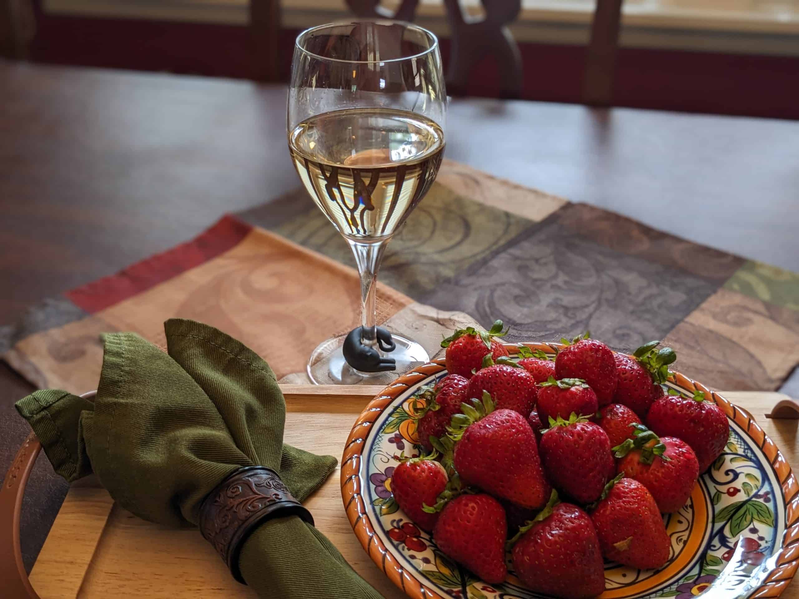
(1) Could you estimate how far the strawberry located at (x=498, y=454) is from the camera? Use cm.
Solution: It's about 53.1 cm away.
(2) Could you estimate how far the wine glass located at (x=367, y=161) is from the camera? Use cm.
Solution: It's about 62.8 cm away.
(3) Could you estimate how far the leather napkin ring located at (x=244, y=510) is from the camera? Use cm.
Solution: It's about 53.6 cm away.
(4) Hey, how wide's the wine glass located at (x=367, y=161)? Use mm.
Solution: About 76 mm.
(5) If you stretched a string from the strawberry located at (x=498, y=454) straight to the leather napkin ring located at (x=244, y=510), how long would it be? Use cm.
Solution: That's roughly 11.4 cm.
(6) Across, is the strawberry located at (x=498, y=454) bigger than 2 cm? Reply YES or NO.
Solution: YES
